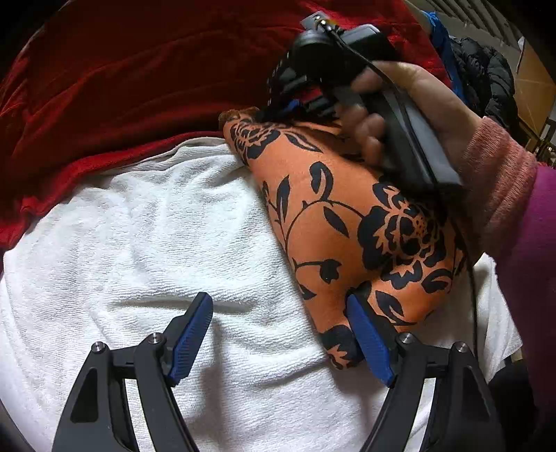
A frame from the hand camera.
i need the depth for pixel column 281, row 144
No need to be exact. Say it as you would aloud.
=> fifteen centimetres
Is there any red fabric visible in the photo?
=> Yes, there is.
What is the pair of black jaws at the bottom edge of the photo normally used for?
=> Grasping and holding objects
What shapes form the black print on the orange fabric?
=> Flowers and leaves
